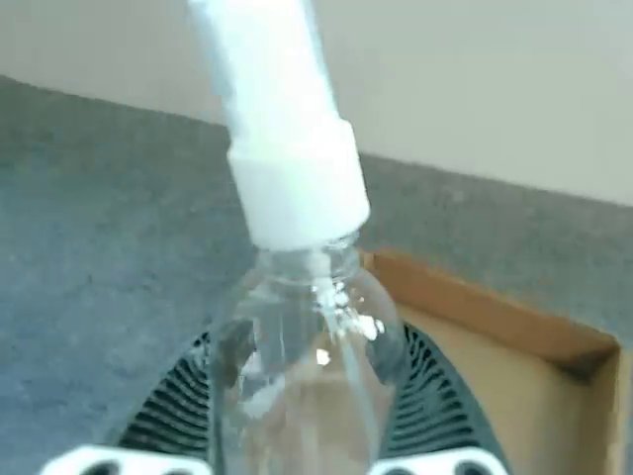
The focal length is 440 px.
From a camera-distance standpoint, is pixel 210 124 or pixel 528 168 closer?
pixel 528 168

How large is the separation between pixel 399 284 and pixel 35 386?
240 mm

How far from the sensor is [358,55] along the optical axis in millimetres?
356

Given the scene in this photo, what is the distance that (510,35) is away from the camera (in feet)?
1.00

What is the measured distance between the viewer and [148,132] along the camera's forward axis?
1.485 feet

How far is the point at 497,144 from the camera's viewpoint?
1.195 ft

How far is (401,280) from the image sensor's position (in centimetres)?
29.1

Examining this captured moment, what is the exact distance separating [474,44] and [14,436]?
0.39 meters

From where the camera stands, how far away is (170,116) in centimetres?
46.8

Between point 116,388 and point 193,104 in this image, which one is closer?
point 116,388

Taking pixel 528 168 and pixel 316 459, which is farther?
pixel 528 168

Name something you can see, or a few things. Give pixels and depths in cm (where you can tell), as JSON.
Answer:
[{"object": "cardboard box", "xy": [494, 316], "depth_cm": 26.9}, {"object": "clear bottle", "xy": [296, 346]}]

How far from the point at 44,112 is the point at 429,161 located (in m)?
0.42

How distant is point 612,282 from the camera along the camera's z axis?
30.8 cm

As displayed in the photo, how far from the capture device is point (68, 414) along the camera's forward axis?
26.9 centimetres

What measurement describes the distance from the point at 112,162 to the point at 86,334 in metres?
0.19

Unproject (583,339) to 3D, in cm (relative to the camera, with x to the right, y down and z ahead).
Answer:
(14.0, 5.6, 24.6)

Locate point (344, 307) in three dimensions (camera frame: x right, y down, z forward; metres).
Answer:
(0.003, 0.014, 0.091)
